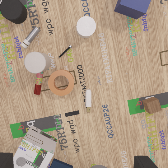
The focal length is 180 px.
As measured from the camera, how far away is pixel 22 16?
1.129ft

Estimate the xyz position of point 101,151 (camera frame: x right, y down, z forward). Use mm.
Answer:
(40, 158, 421)

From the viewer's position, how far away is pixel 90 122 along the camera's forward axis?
1.346 ft

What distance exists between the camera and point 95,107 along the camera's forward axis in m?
0.406

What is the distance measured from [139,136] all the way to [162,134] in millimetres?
55

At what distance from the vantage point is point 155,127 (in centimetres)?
41.9

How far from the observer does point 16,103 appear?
0.395 meters

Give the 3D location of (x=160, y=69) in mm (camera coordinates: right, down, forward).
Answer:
(166, -32, 401)

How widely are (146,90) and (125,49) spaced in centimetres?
10.3

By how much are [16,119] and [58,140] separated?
0.106m

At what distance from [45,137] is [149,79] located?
26.2 cm

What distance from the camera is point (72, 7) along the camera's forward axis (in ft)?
1.226

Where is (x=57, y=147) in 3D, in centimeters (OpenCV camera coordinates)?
(-6.2, 14.8, 41.4)

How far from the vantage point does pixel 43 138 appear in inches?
14.86

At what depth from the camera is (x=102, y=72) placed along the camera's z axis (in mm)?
396

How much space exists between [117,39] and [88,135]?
0.739 ft

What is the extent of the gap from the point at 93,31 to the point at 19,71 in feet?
0.595

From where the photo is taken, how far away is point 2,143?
16.00 inches
